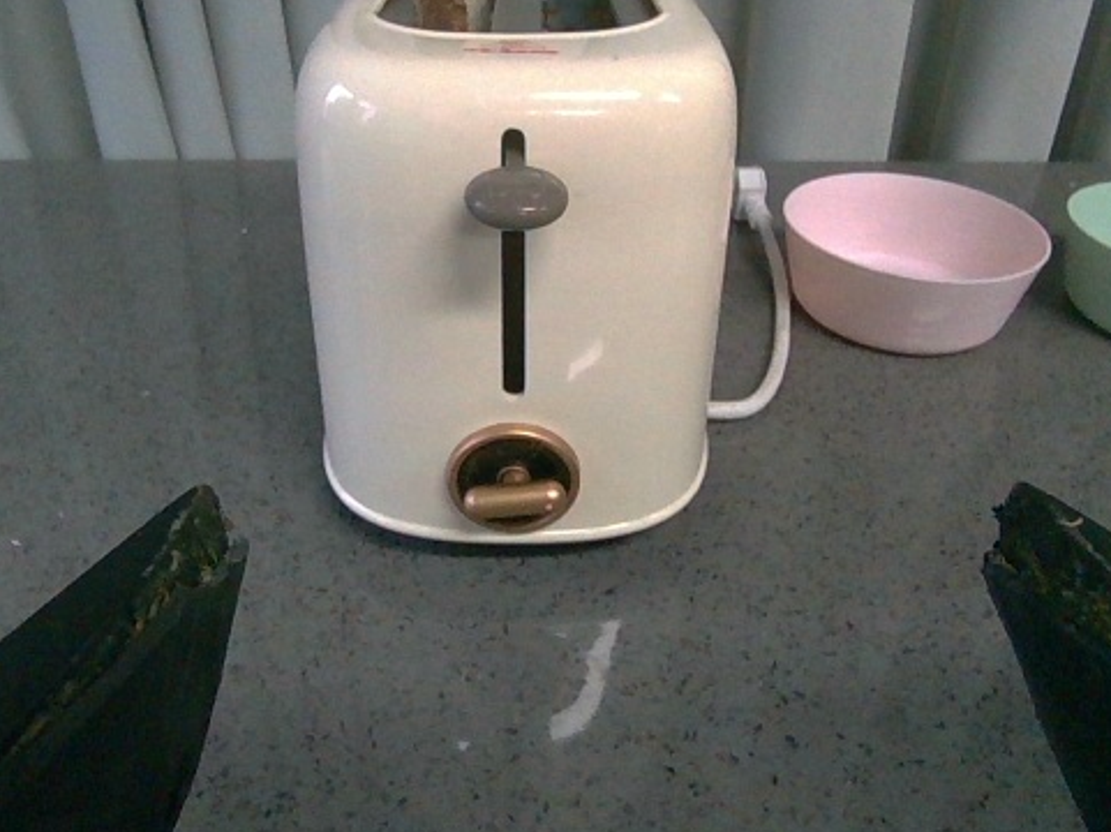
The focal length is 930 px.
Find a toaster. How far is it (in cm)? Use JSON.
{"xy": [518, 181], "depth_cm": 21.2}
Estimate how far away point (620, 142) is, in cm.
22.9
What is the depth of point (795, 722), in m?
0.25
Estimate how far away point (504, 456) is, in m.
0.26
